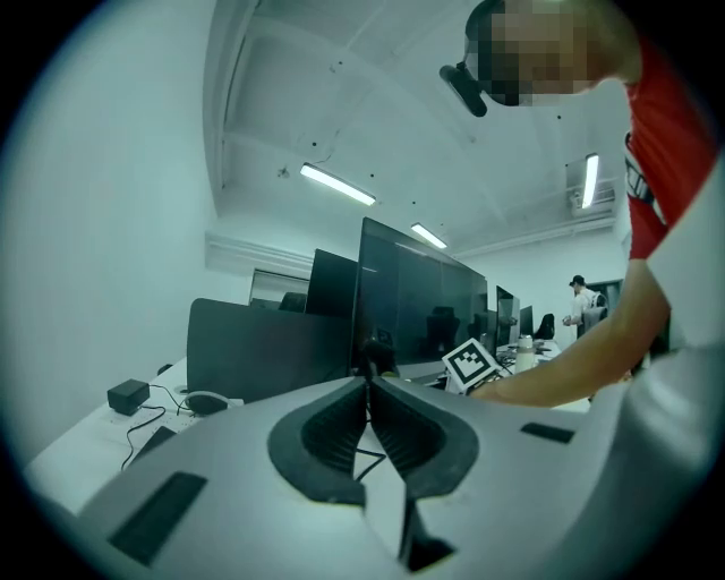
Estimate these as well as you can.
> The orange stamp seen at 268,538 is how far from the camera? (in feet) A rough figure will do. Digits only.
Not found
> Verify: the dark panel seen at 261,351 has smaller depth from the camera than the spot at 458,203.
Yep
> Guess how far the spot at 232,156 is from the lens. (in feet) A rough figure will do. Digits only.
7
